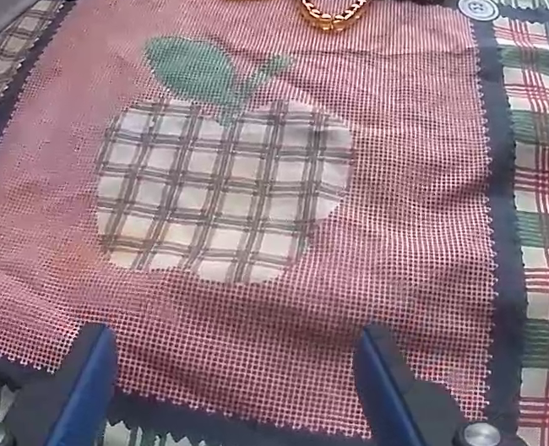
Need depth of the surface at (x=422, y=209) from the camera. about 20.4 centimeters
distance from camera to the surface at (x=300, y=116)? about 22.7 centimeters
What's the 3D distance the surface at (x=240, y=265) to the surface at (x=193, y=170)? about 5.4 centimeters
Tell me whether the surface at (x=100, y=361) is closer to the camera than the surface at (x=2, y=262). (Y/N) Y
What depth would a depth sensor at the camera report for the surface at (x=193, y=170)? about 22.0 centimeters
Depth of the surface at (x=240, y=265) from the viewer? about 18.9 centimeters
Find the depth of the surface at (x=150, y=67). about 25.2 centimeters
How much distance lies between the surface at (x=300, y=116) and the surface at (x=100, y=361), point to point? about 15.2 centimeters
